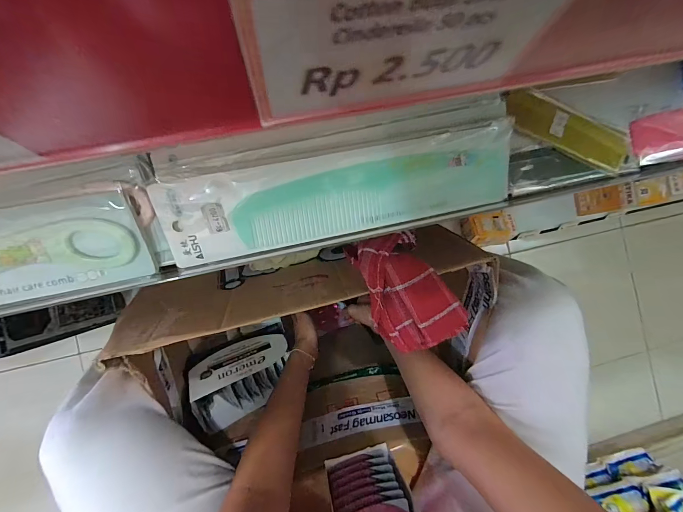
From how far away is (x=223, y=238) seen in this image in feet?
0.716

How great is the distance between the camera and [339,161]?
0.226 metres

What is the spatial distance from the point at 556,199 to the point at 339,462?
88.0 cm

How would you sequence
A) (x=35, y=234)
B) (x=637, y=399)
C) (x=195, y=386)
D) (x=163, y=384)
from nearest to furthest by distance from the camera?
(x=35, y=234) < (x=163, y=384) < (x=195, y=386) < (x=637, y=399)

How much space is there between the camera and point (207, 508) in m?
0.332

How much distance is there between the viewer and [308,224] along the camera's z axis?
236 mm

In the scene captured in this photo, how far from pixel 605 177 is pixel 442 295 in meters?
0.172

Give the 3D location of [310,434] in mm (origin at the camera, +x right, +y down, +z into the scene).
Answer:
(-46, 264, 468)

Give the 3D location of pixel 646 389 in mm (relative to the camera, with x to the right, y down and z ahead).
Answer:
(1105, 482, 1146)

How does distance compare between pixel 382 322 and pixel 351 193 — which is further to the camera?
pixel 382 322

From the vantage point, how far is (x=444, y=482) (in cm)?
37.6

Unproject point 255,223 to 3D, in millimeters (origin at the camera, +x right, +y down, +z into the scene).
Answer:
(-61, -23, 225)

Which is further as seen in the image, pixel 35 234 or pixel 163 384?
pixel 163 384

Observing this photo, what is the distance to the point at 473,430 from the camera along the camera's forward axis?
1.008 ft

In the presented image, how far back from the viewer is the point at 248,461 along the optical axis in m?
0.335

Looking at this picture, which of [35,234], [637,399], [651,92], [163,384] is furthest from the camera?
[637,399]

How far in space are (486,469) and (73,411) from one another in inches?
14.69

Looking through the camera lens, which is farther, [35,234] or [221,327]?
[221,327]

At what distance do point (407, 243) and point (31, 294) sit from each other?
1.078ft

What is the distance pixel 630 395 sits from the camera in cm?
121.5

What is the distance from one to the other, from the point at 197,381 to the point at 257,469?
246 mm

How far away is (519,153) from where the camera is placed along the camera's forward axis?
0.883 ft

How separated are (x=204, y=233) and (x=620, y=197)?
0.941m
